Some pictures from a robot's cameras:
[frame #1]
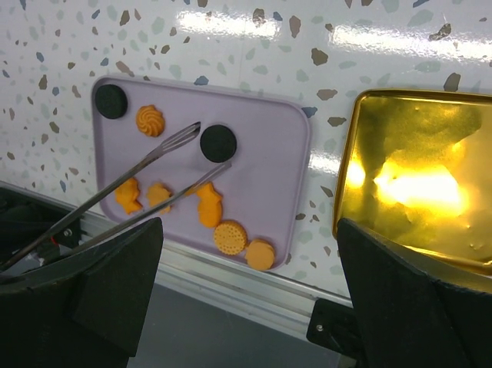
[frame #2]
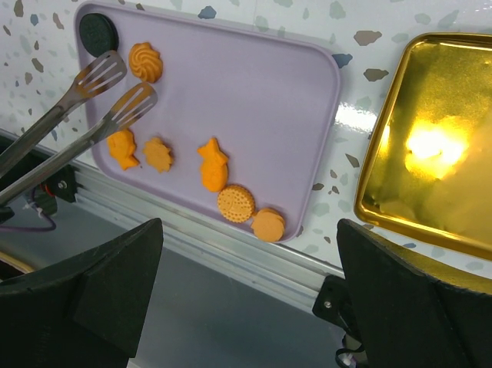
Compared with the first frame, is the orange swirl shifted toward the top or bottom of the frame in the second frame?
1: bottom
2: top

2

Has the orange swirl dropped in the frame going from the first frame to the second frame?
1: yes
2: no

2

